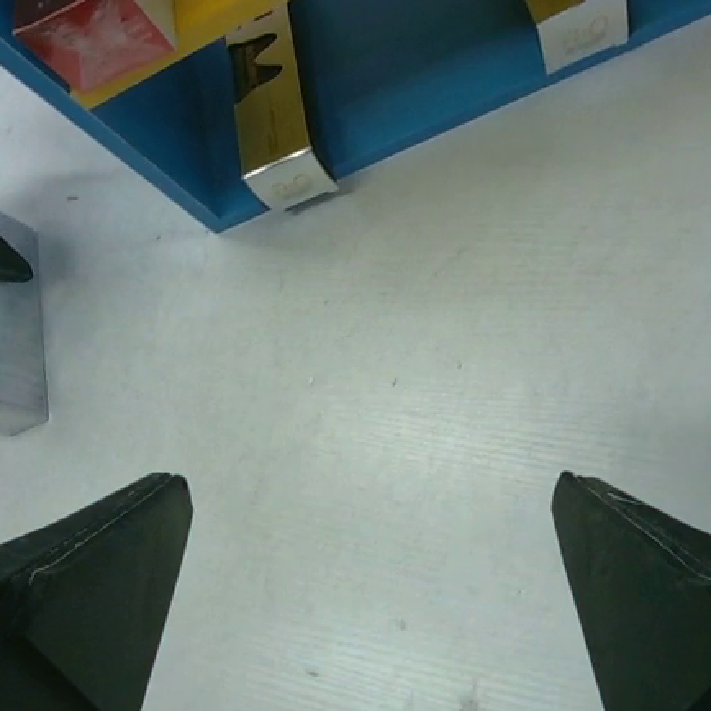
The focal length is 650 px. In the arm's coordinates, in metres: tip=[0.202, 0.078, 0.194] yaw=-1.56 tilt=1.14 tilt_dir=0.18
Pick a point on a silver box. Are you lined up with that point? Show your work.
Silver box: at (0, 359)
Where the gripper would land if it went straight down: (504, 515)
Error right in the picture ≈ -0.336 m
Error up in the picture ≈ 0.111 m
Picture right, in the arm's axes = (cos(yaw), sin(yaw)) = (cos(-1.56), sin(-1.56)) = (0.011, -1.000)
Picture up, in the arm's axes = (-sin(yaw), cos(yaw)) = (1.000, 0.011)
Move = error right × picture right + error up × picture up = -0.336 × (0.011, -1.000) + 0.111 × (1.000, 0.011) = (0.107, 0.337) m
Target = tip + move = (0.202, 0.078) + (0.107, 0.337) = (0.309, 0.415) m
Length of the move = √(0.107² + 0.337²) = 0.354 m
Lined up (within 0.02 m)? 0.354 ≥ 0.02, so no
